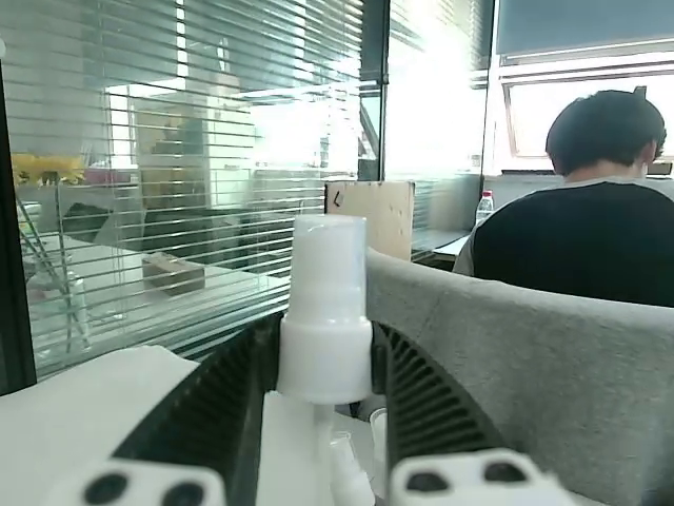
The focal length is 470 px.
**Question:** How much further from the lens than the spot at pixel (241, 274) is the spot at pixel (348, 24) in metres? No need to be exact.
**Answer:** Approximately 0.2 metres

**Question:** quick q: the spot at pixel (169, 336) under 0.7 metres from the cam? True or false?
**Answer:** False

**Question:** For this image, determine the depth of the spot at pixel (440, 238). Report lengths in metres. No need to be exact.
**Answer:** Approximately 1.9 metres

